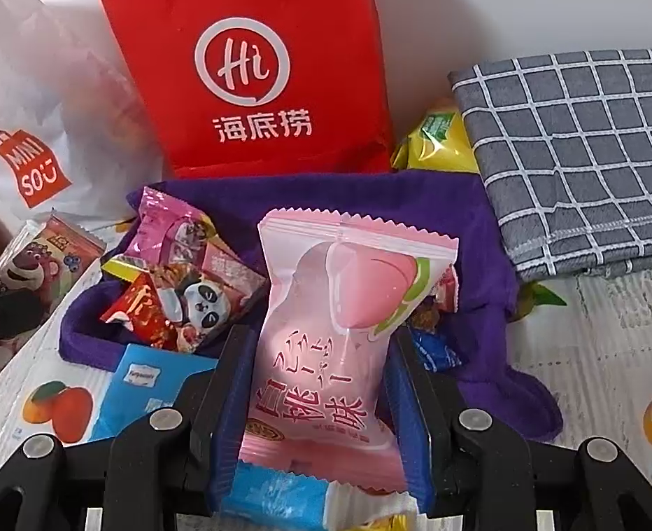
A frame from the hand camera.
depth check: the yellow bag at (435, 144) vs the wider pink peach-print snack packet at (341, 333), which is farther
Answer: yellow bag
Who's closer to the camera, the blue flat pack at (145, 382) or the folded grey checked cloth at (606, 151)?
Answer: blue flat pack
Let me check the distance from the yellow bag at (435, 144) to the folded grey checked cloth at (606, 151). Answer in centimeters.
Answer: 17.0
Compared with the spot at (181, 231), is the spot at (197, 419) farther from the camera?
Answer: No.
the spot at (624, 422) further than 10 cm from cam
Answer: Yes.
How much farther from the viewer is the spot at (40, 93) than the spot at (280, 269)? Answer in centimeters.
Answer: 20.7
